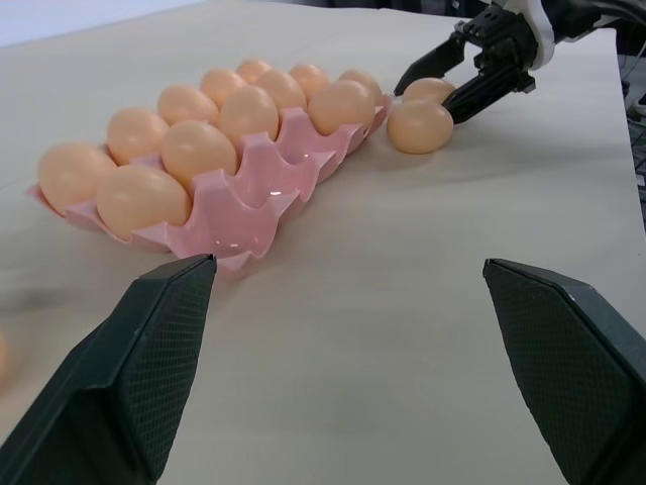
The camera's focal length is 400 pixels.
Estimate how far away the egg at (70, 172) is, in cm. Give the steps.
True size ≈ 3.3 cm
Endpoints: (45, 198), (96, 148)
Size in the image = √((96 − 45)² + (198 − 148)²) = 71 px
Depth = focal length × true size / size in the image = 400 × 3.3 / 71 = 18.6 cm
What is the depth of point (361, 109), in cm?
25.2
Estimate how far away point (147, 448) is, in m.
0.064
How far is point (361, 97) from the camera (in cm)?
25.2
